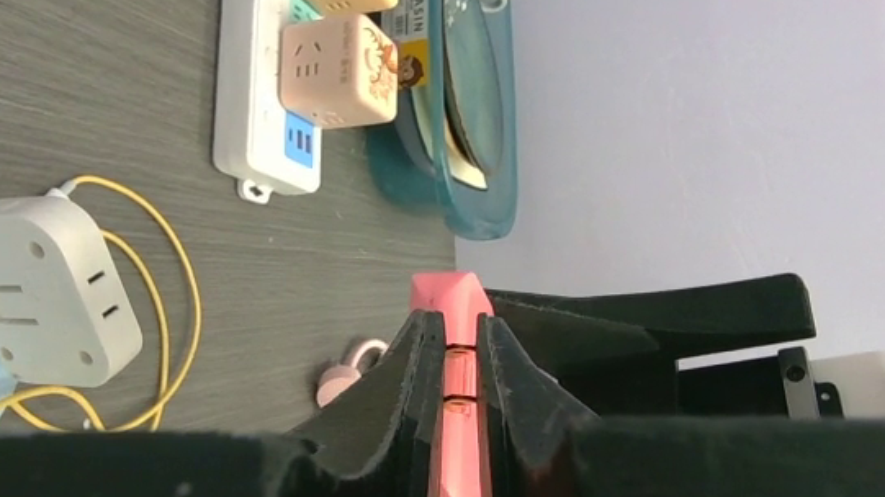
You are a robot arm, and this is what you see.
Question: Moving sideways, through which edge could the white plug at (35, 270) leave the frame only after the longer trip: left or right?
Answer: right

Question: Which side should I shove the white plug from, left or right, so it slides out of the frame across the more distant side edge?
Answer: left

